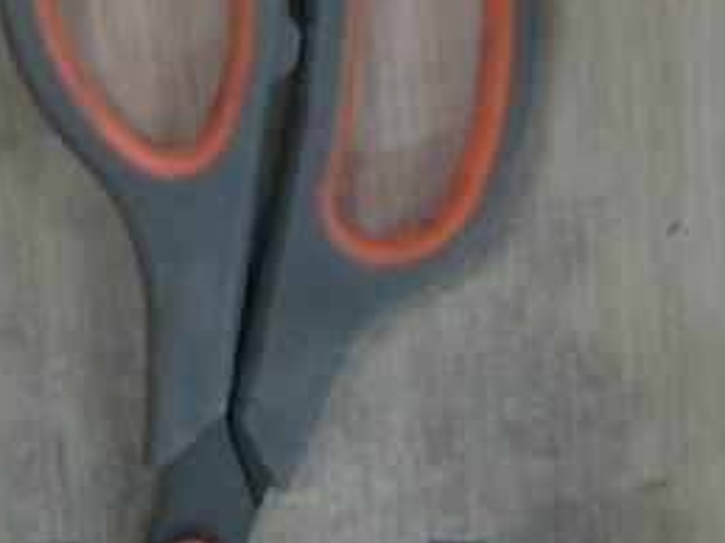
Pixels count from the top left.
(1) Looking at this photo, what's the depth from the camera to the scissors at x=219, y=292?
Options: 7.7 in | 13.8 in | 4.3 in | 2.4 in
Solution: 7.7 in
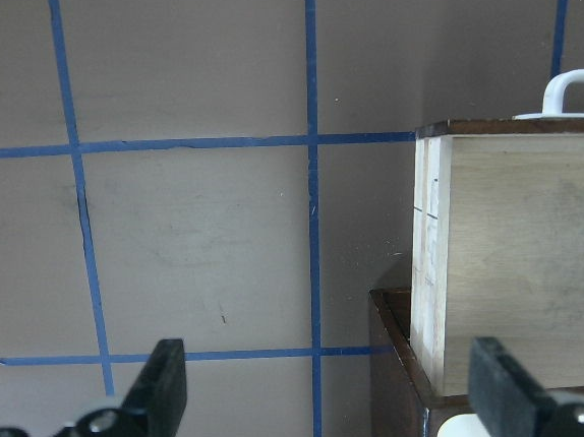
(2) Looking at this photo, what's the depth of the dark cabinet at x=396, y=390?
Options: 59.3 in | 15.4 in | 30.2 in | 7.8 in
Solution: 15.4 in
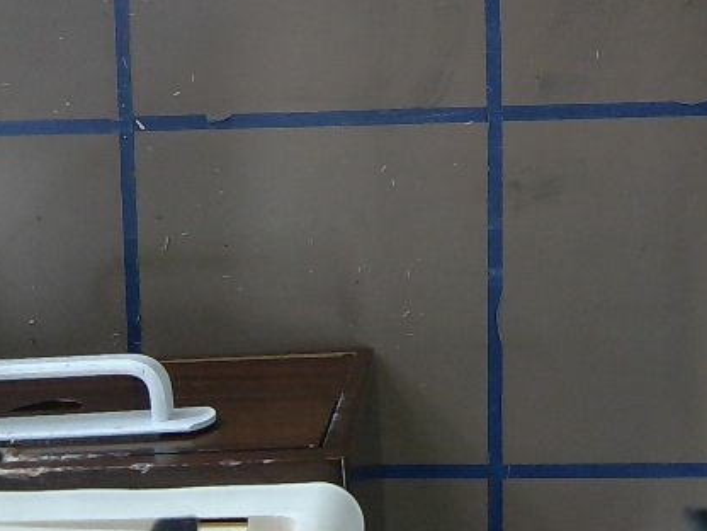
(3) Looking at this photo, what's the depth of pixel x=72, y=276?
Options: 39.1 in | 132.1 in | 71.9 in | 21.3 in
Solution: 21.3 in
